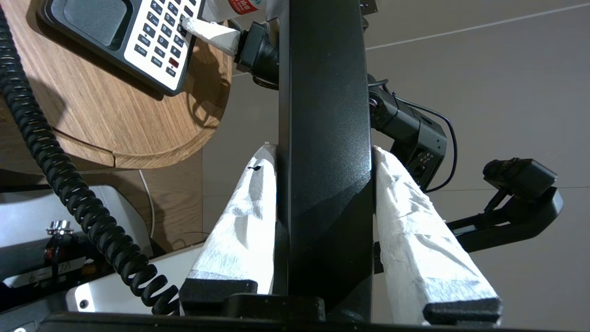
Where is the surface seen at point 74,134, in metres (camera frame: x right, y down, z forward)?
(-0.220, -0.033, 0.292)

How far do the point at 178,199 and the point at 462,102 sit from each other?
3.578ft

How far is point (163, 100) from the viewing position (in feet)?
1.352

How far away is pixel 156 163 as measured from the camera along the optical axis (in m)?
0.385

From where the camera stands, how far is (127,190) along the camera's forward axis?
3.278 feet

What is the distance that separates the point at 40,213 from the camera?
54.8cm

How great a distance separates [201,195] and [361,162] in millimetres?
1327

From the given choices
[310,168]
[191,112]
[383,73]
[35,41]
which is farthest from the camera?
[383,73]

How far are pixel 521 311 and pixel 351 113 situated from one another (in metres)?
1.049

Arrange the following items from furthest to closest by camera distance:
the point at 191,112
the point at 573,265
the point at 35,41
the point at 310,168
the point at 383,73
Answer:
the point at 383,73 > the point at 573,265 > the point at 191,112 > the point at 35,41 > the point at 310,168

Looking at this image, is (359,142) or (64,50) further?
(64,50)

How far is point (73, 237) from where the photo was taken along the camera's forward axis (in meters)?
0.583

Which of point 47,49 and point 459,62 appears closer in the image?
point 47,49

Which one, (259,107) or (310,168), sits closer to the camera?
(310,168)

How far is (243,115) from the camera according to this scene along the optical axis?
126.8 cm

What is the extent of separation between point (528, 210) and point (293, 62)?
0.269m

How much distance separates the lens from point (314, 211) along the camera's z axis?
0.095 m

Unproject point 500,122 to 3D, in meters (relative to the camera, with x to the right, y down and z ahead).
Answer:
(0.609, -0.138, 0.905)

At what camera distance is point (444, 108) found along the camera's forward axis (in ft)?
3.180

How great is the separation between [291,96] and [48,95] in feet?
0.953

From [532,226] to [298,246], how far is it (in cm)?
26.1

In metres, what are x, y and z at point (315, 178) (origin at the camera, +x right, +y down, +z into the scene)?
(0.005, 0.003, 0.097)

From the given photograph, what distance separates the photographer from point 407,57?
1.025 meters
